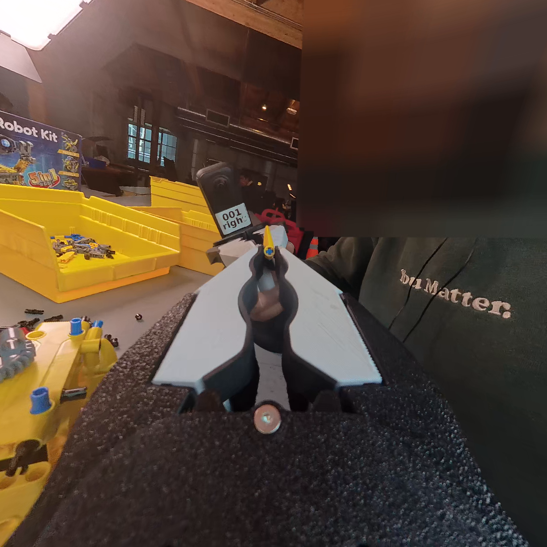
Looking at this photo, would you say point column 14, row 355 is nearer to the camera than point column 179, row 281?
yep
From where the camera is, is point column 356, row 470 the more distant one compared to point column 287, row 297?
nope
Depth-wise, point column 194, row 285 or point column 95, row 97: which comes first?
Point column 194, row 285 is the nearer one.
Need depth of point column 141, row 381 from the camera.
6.3 centimeters.
